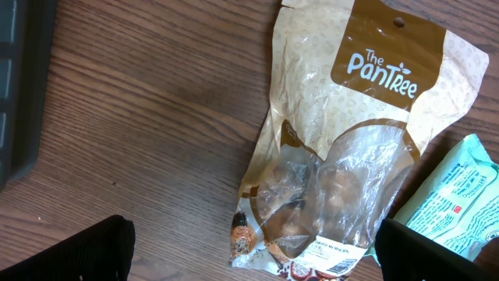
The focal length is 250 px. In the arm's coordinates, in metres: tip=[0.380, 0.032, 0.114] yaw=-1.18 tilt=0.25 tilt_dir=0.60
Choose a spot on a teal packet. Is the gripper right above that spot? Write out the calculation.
Teal packet: pixel (449, 211)
Where the gripper would land: (256, 152)
Gap right in the picture ≈ 0.145 m
Gap up in the picture ≈ -0.036 m
Picture right, in the arm's axes = (cos(yaw), sin(yaw)) = (cos(-1.18), sin(-1.18)) = (0.381, -0.925)
Picture up, in the arm's axes = (-sin(yaw), cos(yaw)) = (0.925, 0.381)
Move = gap right × picture right + gap up × picture up = 0.145 × (0.381, -0.925) + (-0.036) × (0.925, 0.381) = (0.022, -0.148) m
New position = tip + move = (0.380, 0.032) + (0.022, -0.148) = (0.402, -0.116) m
Length of the move = √(0.022² + (-0.148)²) = 0.150 m
Lined up (within 0.02 m)? 0.150 ≥ 0.02, so no
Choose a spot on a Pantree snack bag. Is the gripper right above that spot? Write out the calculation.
Pantree snack bag: pixel (378, 73)
Where the gripper would land: (256, 152)
Gap right in the picture ≈ 0.077 m
Gap up in the picture ≈ 0.063 m
Picture right, in the arm's axes = (cos(yaw), sin(yaw)) = (cos(-1.18), sin(-1.18)) = (0.381, -0.925)
Picture up, in the arm's axes = (-sin(yaw), cos(yaw)) = (0.925, 0.381)
Move = gap right × picture right + gap up × picture up = 0.077 × (0.381, -0.925) + 0.063 × (0.925, 0.381) = (0.088, -0.047) m
New position = tip + move = (0.380, 0.032) + (0.088, -0.047) = (0.468, -0.015) m
Length of the move = √(0.088² + (-0.047)²) = 0.100 m
Lined up (within 0.02 m)? 0.100 ≥ 0.02, so no
